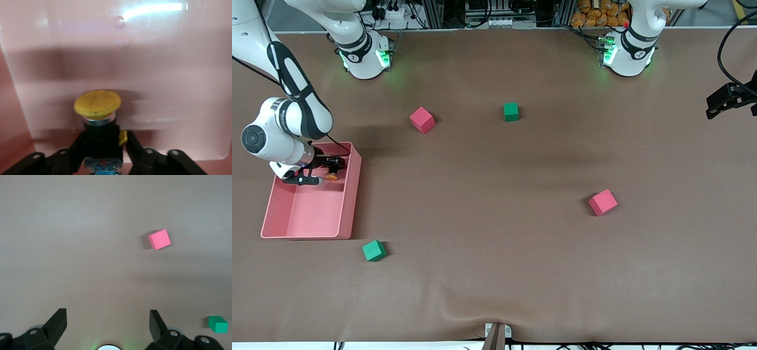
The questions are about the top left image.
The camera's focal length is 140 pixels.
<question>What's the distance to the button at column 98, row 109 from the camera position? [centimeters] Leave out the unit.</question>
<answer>10.7</answer>
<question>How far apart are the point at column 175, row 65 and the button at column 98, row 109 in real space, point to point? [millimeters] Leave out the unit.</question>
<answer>80</answer>
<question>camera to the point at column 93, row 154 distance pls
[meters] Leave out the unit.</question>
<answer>0.122</answer>
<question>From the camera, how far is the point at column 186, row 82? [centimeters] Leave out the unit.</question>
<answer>13.1</answer>
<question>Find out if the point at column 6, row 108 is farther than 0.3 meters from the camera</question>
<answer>no</answer>
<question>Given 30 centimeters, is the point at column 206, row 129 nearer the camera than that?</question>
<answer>yes</answer>
